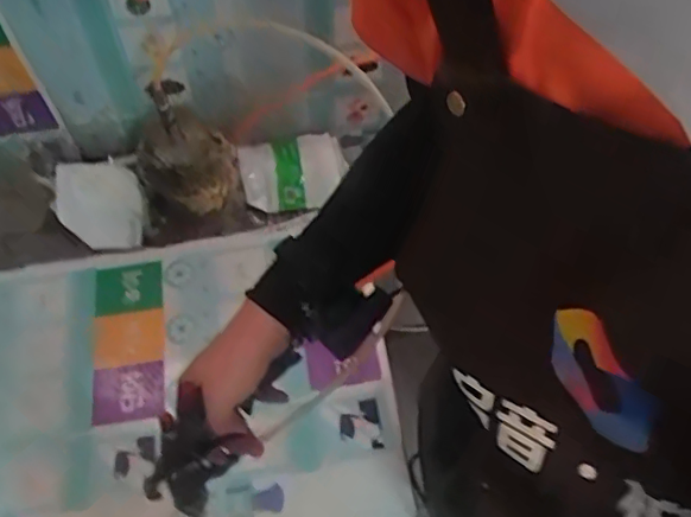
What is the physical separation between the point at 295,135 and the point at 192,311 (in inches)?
12.02

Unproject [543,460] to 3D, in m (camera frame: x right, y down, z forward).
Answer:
(0.114, 0.117, 0.401)

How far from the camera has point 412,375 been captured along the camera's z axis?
841 millimetres

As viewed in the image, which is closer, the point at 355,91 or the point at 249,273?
the point at 249,273

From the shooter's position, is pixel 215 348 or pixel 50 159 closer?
pixel 215 348

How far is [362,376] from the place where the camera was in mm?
823

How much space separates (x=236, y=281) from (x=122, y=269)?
160 mm

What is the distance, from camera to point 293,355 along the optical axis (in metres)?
0.654

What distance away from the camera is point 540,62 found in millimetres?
299

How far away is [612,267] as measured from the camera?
1.046 ft

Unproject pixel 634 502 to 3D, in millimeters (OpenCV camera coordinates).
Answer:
(153, 129, 368)

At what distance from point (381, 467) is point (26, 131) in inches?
27.67

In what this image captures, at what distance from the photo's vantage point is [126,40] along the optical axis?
851mm

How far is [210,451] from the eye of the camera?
0.610 m

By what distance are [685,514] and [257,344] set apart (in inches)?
13.43

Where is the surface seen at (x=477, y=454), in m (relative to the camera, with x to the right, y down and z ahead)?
(0.095, 0.141, 0.498)

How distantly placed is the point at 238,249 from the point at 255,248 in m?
0.024

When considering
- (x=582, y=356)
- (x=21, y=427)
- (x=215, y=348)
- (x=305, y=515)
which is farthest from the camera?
(x=21, y=427)

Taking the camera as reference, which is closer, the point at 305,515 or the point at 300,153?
the point at 305,515

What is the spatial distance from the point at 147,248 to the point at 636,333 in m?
0.779

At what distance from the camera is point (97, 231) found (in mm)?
972

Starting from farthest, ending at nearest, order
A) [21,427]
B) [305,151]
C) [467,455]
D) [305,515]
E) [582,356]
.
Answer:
[305,151]
[21,427]
[305,515]
[467,455]
[582,356]

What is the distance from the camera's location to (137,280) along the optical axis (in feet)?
3.105
